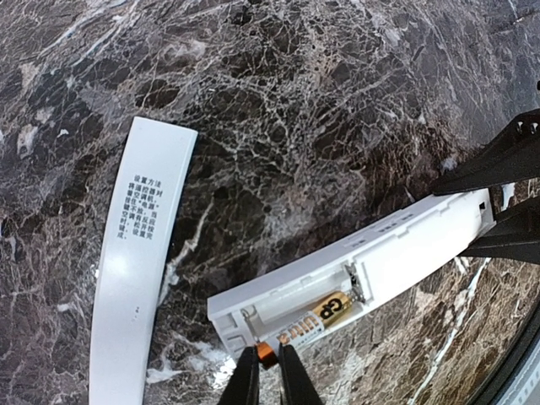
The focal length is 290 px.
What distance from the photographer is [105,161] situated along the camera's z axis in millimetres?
113

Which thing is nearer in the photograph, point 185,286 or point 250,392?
point 250,392

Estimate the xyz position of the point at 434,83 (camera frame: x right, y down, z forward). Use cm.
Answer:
(10.2, -7.1, 14.1)

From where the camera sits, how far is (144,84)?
115mm

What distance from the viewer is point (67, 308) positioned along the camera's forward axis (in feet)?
0.358

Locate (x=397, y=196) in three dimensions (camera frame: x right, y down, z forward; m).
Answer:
(0.068, -0.004, 0.136)

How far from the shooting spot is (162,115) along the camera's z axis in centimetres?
11.7

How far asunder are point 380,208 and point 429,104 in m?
0.071

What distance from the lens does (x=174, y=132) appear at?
0.368 ft

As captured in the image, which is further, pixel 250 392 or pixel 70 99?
pixel 70 99

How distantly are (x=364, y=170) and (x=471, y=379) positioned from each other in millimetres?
186

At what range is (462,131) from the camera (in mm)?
144

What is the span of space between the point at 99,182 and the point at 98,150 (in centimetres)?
1.4

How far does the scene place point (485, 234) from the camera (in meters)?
0.118

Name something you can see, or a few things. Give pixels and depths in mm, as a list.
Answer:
- remote control (413,248): 110 mm

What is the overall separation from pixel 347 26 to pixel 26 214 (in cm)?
18.8

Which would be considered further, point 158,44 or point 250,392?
point 158,44

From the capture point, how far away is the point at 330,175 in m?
0.129
